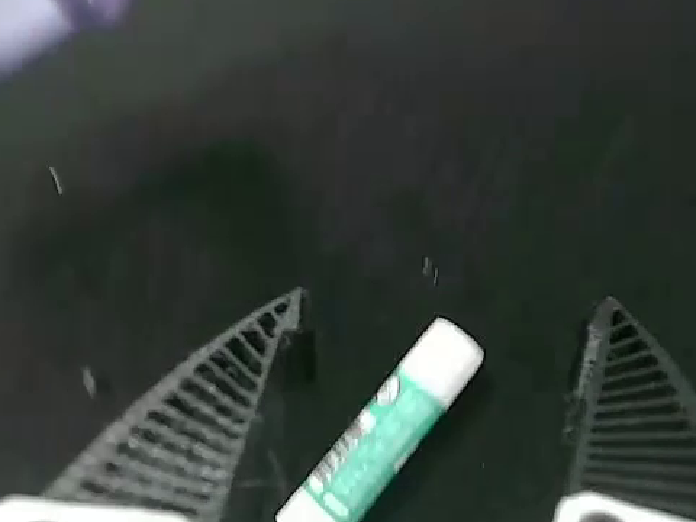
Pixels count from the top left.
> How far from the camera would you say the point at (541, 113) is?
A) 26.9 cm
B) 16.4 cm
A
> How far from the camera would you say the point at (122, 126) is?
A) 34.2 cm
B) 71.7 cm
A
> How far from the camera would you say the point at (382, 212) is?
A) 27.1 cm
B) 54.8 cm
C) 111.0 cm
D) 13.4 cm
A
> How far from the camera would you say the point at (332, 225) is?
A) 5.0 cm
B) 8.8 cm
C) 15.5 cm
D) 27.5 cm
D
